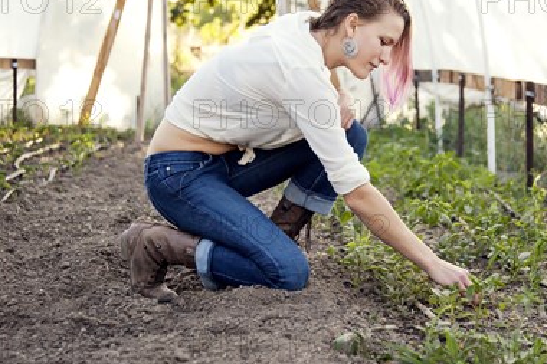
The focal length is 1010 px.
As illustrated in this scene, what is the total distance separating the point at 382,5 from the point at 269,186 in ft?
3.02

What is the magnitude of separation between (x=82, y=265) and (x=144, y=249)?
56cm

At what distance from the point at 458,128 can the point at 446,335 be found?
19.3 feet

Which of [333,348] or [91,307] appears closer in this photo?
[333,348]

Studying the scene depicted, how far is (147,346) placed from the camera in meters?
2.87

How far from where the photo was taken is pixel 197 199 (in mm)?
3464

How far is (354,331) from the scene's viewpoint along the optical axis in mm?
2952

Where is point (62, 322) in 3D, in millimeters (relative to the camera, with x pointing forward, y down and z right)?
(3293, 452, -675)

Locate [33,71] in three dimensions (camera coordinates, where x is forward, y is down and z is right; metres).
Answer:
(10.58, -1.15, -2.48)

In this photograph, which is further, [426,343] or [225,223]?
[225,223]

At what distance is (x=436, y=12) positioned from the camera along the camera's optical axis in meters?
8.75

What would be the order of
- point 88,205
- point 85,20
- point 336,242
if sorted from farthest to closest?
point 85,20, point 88,205, point 336,242

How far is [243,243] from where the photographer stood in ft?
11.2

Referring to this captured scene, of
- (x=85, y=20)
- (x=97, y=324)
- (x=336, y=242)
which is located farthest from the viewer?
(x=85, y=20)

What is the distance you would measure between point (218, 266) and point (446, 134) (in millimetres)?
5741

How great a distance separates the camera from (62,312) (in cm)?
342

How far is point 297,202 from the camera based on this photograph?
3.79 m

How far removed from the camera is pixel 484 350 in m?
2.67

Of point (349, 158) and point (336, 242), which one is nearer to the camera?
point (349, 158)

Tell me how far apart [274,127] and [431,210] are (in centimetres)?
142

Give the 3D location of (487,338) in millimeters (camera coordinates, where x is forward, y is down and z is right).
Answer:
(2684, 421, 573)

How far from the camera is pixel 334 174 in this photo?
3.08 m

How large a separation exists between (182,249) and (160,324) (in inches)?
15.5
